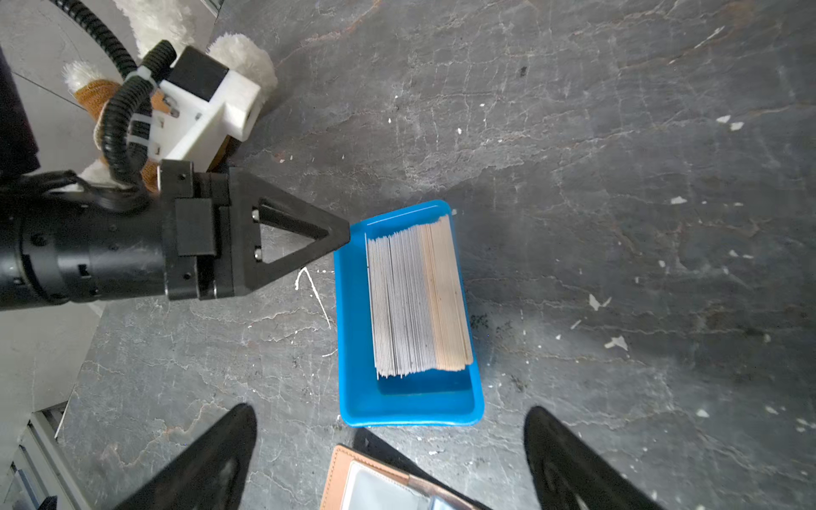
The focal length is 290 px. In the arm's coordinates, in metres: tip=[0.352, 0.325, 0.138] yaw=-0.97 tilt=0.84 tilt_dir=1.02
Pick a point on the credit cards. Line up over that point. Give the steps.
Credit cards: at (415, 300)
Where the gripper would land: (460, 378)
Gap right in the picture ≈ -0.015 m
Gap up in the picture ≈ 0.047 m
Picture right, in the arm's axes = (cos(yaw), sin(yaw)) = (cos(-0.97), sin(-0.97)) = (0.565, -0.825)
Picture up, in the arm's axes = (-sin(yaw), cos(yaw)) = (0.825, 0.565)
Move = gap right × picture right + gap up × picture up = -0.015 × (0.565, -0.825) + 0.047 × (0.825, 0.565) = (0.030, 0.039) m
New position = tip + move = (0.352, 0.325) + (0.030, 0.039) = (0.382, 0.364) m
Length of the move = √(0.030² + 0.039²) = 0.049 m
Lined up before moving (within 0.02 m)? 0.049 ≥ 0.02, so no
